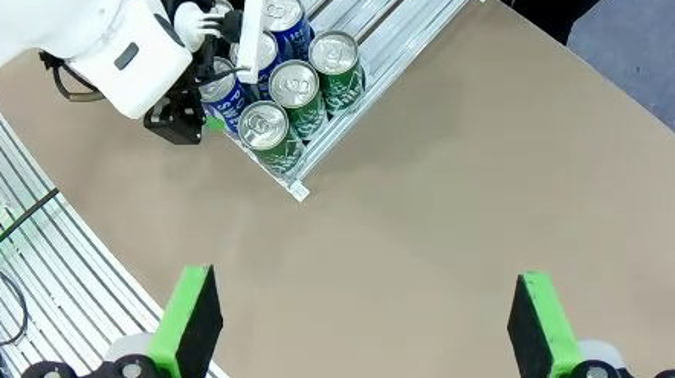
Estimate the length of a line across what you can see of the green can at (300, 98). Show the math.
Actual span: about 4.1 cm
Edges: (285, 109), (319, 85)
Span in the image = sqrt((319 - 285)^2 + (109 - 85)^2) = 42 px
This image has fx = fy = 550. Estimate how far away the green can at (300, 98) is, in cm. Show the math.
Distance from the camera = focal length * actual span / span in the image = 550 * 4.1 / 42 = 53.7 cm
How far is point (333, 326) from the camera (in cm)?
61.0
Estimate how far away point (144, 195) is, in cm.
67.3
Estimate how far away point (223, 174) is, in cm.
67.4
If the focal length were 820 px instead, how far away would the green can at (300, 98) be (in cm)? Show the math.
Distance from the camera = focal length * actual span / span in the image = 820 * 4.1 / 42 = 80.0 cm
